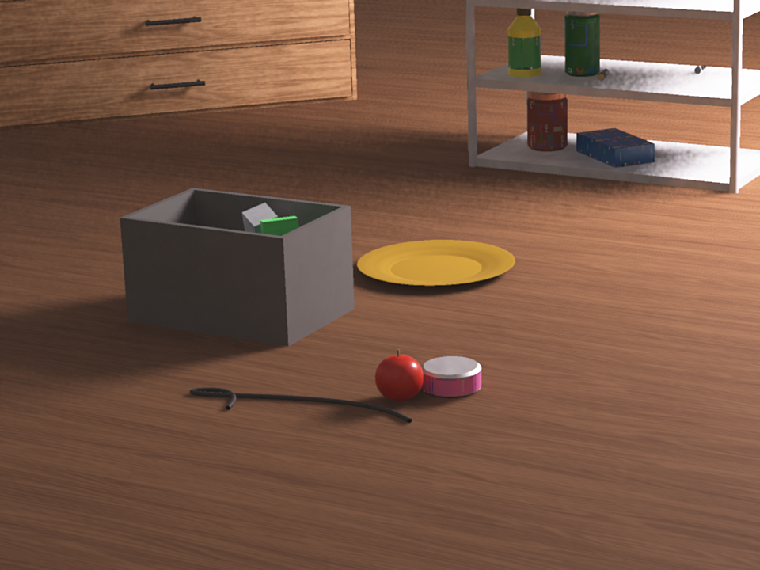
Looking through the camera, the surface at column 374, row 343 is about 293 centimeters away.
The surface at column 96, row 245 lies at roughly 350 centimeters from the camera.
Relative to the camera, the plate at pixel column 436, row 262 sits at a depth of 331 centimeters.
